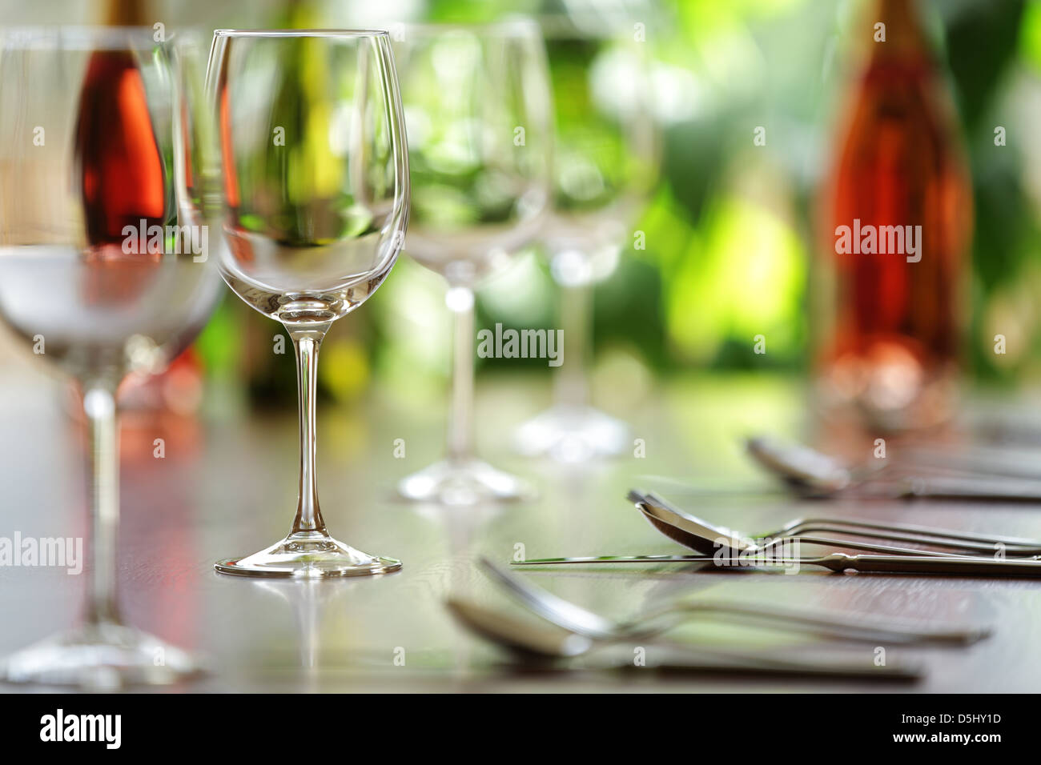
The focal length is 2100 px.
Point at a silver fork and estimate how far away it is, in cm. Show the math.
Pixel: (697, 608)
Endpoints: (492, 578), (984, 637)
Size in the image = √((984 - 492)² + (637 - 578)²) = 496 px
Real size ≈ 17.1 cm
Depth = focal length × real size / size in the image = 2100 × 17.1 / 496 = 72.4 cm
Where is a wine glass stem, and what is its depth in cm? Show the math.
Pixel: (102, 502)
Endpoints: (102, 384), (102, 622)
Size in the image = 622 - 384 = 238 px
Real size ≈ 8.2 cm
Depth = focal length × real size / size in the image = 2100 × 8.2 / 238 = 72.4 cm
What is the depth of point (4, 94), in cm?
72.8
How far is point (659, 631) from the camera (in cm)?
71.0
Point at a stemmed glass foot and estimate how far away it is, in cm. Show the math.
Pixel: (307, 558)
Endpoints: (214, 566), (399, 560)
Size in the image = √((399 - 214)² + (566 - 560)²) = 185 px
Real size ≈ 7.4 cm
Depth = focal length × real size / size in the image = 2100 × 7.4 / 185 = 84.0 cm
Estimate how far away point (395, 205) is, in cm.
81.5
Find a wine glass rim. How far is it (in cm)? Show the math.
Pixel: (301, 34)
Endpoints: (214, 31), (388, 34)
Size in the image = √((388 - 214)² + (34 - 31)²) = 174 px
Real size ≈ 6.8 cm
Depth = focal length × real size / size in the image = 2100 × 6.8 / 174 = 82.1 cm
